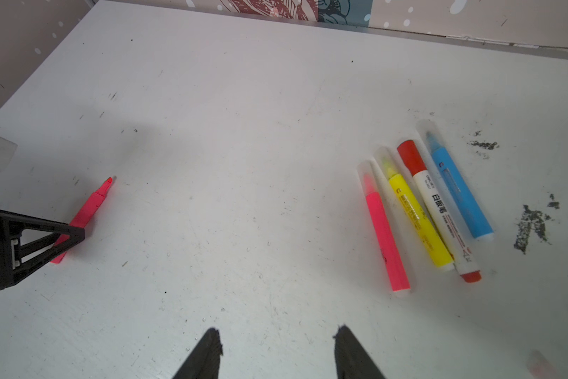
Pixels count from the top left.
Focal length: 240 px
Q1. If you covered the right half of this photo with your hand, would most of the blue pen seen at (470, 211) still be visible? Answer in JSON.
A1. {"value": "no"}

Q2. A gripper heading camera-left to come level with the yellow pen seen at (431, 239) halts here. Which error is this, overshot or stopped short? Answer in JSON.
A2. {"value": "overshot"}

